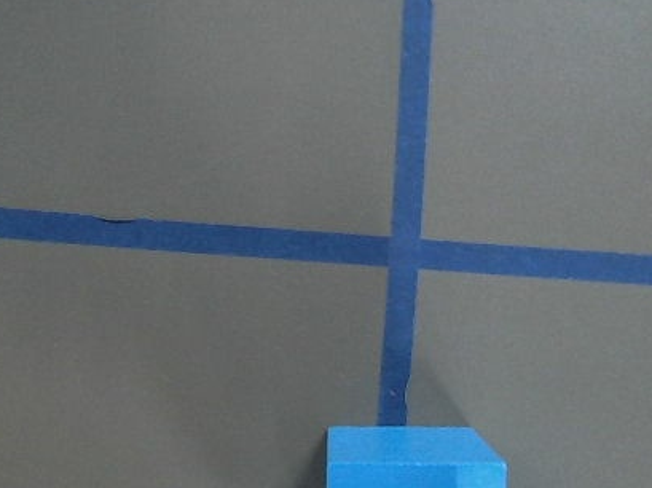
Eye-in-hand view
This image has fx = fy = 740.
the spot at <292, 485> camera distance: 24.5 cm.
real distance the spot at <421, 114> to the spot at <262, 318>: 8.6 cm.
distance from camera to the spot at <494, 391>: 24.4 cm.
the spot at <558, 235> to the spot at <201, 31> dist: 13.7 cm.
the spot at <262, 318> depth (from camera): 24.8 cm.
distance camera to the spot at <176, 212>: 25.0 cm.
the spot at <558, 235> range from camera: 24.6 cm.
